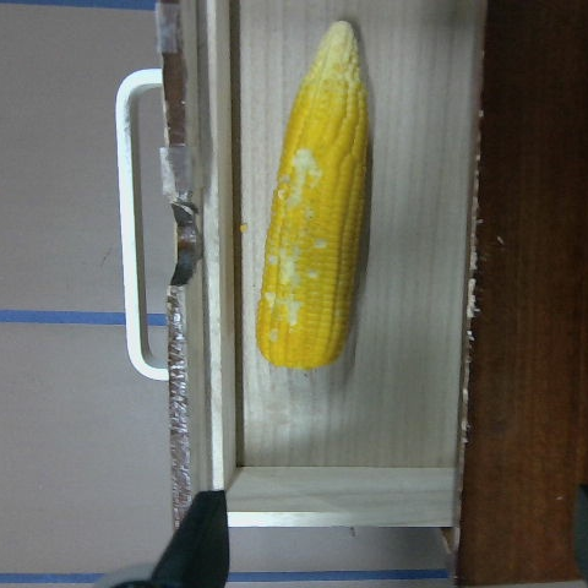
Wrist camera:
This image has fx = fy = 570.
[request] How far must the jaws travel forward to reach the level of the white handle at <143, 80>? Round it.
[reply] Looks like 14 centimetres.
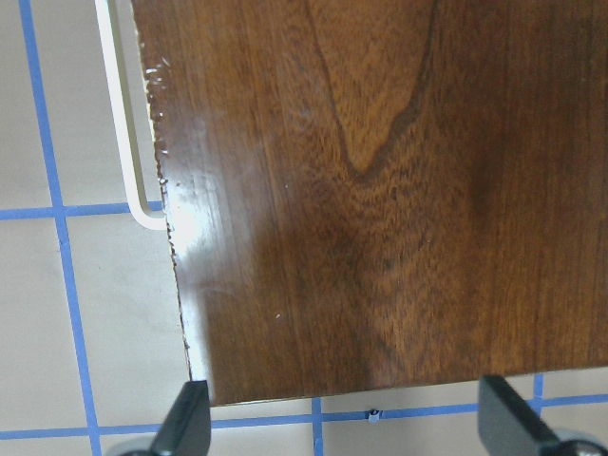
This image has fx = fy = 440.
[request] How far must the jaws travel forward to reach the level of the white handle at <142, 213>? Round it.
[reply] Looks like 12 centimetres.
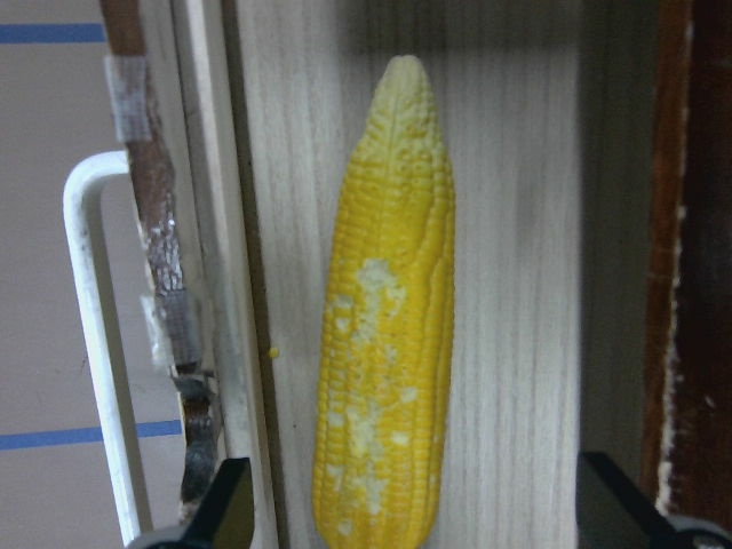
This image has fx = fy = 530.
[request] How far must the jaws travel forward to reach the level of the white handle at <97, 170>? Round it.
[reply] Looks like 2 centimetres.
